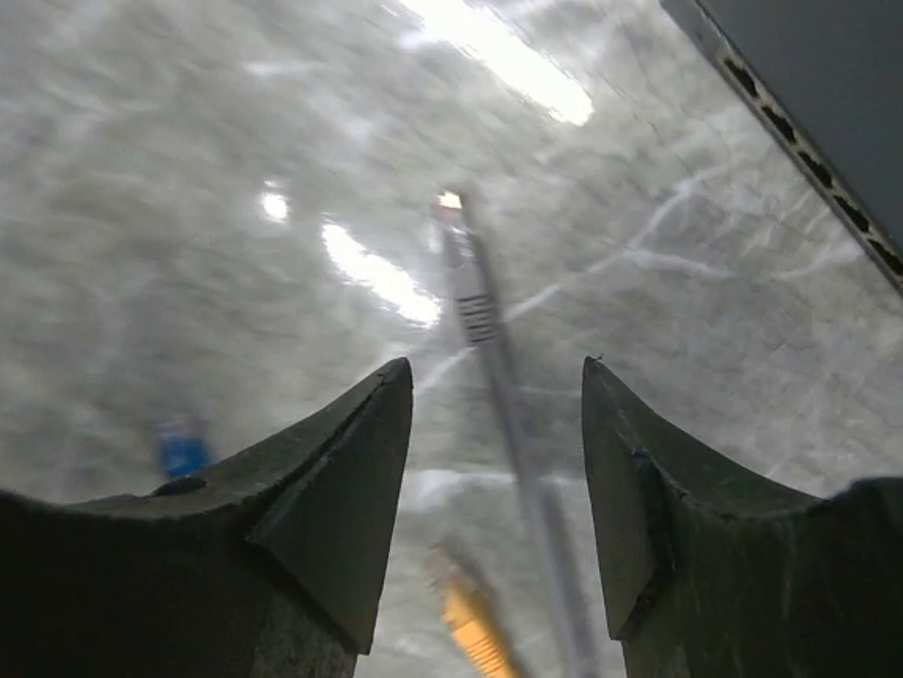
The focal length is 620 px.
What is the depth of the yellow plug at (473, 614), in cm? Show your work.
Physical size ≈ 1.3 cm
Edge pixels: (449, 626), (487, 608)
Size in pixels = √((487 - 449)² + (626 - 608)²) = 42 px
Depth = focal length × physical size / size in pixels = 620 × 1.3 / 42 = 19.2 cm
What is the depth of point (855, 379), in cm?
17.4
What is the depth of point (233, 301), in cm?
18.8
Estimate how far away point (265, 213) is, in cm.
18.1
